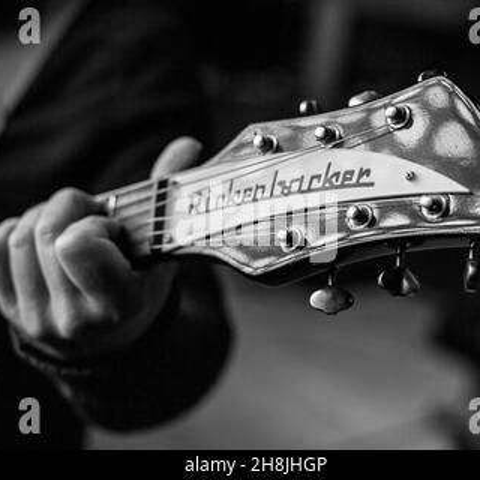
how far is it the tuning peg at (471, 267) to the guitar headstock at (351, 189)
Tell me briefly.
approx 7.0 cm
